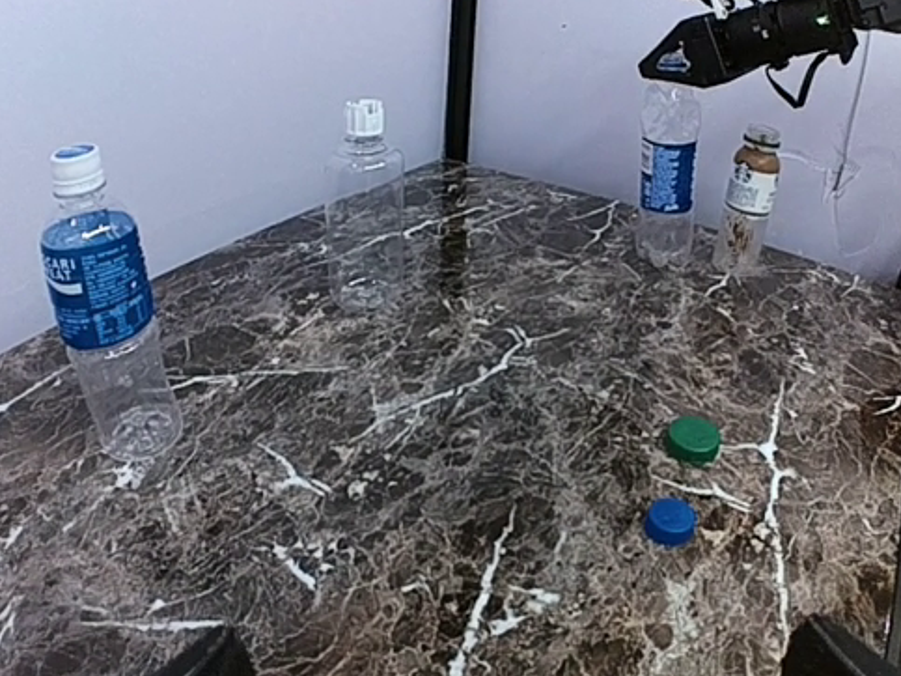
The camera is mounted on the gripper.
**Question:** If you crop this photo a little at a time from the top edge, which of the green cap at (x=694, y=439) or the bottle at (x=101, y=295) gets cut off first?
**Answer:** the bottle

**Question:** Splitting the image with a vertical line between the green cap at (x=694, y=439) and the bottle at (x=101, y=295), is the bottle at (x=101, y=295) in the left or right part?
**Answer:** left

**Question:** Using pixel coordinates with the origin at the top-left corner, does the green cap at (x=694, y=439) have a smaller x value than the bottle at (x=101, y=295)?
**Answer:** no

